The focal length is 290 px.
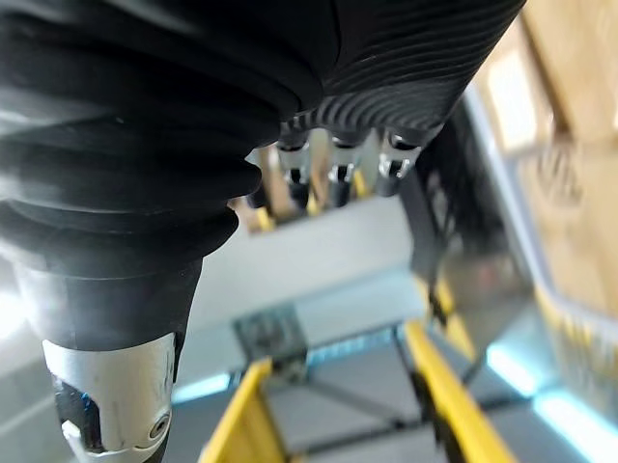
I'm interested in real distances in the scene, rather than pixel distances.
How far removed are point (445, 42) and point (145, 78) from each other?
2.20 inches

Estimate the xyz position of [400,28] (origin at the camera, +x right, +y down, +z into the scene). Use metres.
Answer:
(0.019, -0.042, 0.056)

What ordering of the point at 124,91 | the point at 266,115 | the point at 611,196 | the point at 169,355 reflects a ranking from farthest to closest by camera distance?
the point at 611,196
the point at 169,355
the point at 266,115
the point at 124,91

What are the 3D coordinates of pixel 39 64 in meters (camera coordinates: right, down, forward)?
(-0.033, -0.023, 0.036)

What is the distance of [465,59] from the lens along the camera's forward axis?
6.6 centimetres

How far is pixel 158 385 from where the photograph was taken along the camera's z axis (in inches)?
3.63

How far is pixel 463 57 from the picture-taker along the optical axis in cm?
6.5

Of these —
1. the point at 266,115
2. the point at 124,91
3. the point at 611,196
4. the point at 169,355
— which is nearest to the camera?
the point at 124,91

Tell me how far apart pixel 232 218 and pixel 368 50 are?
0.05 meters

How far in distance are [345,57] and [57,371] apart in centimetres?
10.9

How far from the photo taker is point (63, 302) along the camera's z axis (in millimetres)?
62

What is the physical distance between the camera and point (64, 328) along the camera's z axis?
6.7 cm

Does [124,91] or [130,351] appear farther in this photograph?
[130,351]

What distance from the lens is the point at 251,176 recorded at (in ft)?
0.24

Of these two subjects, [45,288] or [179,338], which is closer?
[45,288]

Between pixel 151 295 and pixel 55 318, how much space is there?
1.9 cm

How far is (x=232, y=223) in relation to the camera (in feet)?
0.27

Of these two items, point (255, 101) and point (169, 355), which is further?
point (169, 355)

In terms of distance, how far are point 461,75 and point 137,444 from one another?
141mm

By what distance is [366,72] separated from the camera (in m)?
0.07

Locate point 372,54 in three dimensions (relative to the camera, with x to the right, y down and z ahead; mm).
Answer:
(15, -41, 63)

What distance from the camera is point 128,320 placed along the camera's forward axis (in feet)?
0.24
